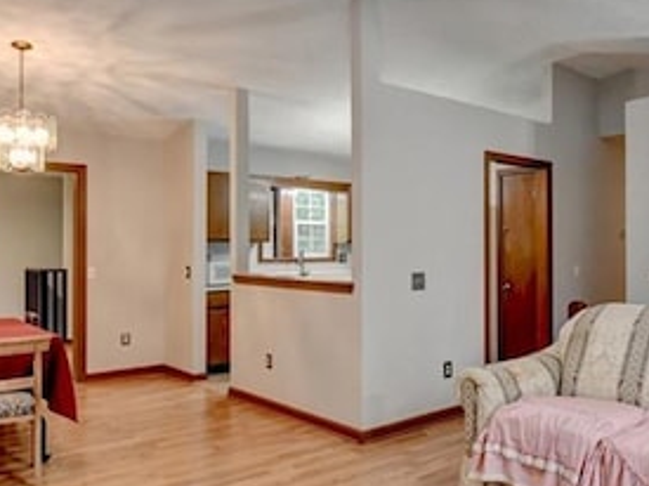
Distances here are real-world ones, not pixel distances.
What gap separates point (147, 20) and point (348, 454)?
2858 mm

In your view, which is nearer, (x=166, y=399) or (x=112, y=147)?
(x=166, y=399)

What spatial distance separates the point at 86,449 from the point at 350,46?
3.05m

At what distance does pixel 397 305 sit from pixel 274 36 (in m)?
1.98

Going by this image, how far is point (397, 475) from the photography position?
12.2 feet

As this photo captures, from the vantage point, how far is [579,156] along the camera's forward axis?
580 centimetres

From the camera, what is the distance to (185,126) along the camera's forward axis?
6757mm

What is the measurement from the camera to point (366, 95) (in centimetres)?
424

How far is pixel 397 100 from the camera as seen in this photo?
14.4 ft

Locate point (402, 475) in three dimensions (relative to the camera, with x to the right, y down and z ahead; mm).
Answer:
(446, 1261, 3717)

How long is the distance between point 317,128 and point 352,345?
3.24m

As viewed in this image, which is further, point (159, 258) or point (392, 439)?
point (159, 258)

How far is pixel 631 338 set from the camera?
3136mm

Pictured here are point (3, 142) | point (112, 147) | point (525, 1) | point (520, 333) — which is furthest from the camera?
point (112, 147)

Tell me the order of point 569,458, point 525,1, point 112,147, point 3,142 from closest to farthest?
point 569,458, point 525,1, point 3,142, point 112,147

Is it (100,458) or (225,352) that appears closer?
(100,458)

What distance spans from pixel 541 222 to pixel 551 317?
0.82 metres

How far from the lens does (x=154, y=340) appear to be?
713 centimetres

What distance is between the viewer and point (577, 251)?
578 centimetres

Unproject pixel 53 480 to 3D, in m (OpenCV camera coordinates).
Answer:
(-1.40, 1.27, 4.08)

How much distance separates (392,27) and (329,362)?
7.40ft

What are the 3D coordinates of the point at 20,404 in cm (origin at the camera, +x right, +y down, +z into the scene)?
(-155, 85, 404)

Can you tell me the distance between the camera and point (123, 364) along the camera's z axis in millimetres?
6971
